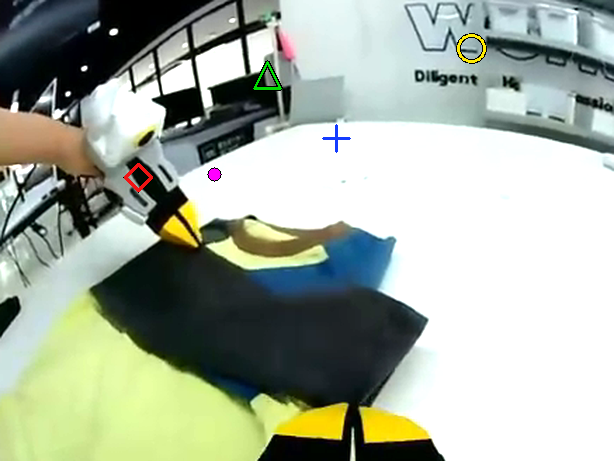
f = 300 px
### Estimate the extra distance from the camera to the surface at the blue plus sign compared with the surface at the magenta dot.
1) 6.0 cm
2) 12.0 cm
2

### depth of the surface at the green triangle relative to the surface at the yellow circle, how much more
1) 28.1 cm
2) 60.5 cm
2

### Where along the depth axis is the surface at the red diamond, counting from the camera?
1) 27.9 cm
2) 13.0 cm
1

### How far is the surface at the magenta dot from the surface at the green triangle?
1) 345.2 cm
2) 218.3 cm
2

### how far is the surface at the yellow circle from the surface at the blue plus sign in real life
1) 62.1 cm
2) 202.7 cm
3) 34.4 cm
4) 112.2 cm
2

